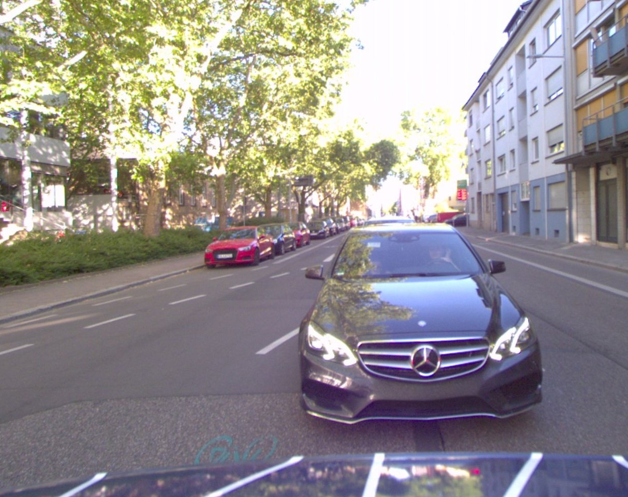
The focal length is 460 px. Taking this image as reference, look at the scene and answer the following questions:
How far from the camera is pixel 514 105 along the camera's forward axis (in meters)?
28.6

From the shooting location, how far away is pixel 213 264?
650 inches

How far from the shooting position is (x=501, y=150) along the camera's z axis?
3254cm

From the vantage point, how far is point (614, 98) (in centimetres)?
1567

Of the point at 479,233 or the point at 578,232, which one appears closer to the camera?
the point at 578,232

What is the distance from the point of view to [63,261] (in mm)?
14174

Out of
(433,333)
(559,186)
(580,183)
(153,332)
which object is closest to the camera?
(433,333)

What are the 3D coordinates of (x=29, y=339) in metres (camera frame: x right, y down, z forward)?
(-4.35, 1.39, 8.18)

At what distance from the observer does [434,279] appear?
4.98m

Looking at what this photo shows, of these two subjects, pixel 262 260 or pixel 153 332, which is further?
pixel 262 260

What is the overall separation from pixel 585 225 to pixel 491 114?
18885 millimetres

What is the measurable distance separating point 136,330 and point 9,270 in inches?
248

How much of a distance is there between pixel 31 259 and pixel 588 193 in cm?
2057

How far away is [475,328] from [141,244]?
56.9 ft

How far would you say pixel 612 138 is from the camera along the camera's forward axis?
13.3 meters

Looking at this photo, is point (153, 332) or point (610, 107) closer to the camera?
point (153, 332)

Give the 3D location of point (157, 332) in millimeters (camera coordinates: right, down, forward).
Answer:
(-2340, 1277, 7803)

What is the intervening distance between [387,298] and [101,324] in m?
6.45

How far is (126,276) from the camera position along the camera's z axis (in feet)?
51.0

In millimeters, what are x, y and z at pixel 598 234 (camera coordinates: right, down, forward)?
(11659, -545, 17431)

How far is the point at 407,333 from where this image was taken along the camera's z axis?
329 cm

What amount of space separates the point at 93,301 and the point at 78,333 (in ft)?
11.4

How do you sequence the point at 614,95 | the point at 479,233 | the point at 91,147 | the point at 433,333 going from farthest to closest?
the point at 91,147 → the point at 479,233 → the point at 614,95 → the point at 433,333
